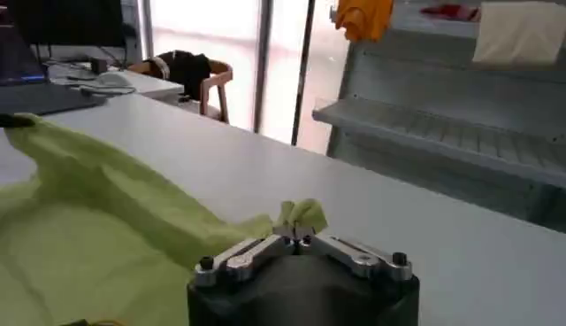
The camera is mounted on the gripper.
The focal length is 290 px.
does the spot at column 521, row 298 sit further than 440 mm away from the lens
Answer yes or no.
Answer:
No
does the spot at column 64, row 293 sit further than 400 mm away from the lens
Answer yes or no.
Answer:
No
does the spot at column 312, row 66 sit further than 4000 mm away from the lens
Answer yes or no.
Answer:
No
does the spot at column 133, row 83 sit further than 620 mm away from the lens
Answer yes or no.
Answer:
Yes
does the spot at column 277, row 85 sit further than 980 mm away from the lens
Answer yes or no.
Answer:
Yes
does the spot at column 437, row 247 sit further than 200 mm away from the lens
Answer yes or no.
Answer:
Yes
